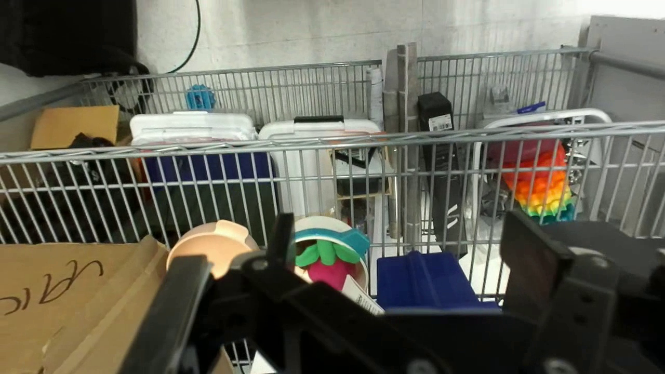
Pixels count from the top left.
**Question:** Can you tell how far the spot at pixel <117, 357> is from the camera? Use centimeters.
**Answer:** 42.3 cm

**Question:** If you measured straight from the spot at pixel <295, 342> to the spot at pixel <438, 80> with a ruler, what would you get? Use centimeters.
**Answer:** 106.0 cm

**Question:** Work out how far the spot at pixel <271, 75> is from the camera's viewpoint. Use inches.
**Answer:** 43.7 in

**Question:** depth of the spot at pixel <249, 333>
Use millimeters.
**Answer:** 116 mm

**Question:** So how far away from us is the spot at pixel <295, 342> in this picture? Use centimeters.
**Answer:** 9.7 cm

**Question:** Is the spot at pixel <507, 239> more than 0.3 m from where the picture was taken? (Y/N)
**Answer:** N

